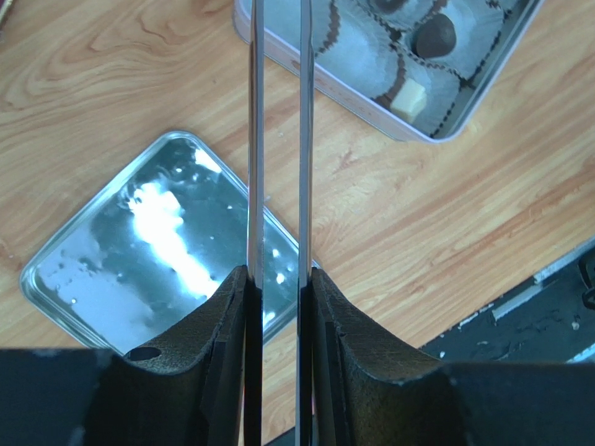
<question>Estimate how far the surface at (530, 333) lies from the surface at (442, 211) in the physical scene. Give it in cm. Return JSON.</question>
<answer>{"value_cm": 17.6}</answer>
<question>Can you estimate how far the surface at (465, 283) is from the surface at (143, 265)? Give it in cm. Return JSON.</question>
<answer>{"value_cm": 30.2}</answer>
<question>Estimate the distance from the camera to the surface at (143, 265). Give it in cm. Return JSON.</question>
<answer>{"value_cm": 32.7}</answer>
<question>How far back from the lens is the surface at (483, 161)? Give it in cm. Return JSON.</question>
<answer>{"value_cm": 37.1}</answer>
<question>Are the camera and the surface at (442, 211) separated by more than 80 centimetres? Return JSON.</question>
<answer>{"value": false}</answer>
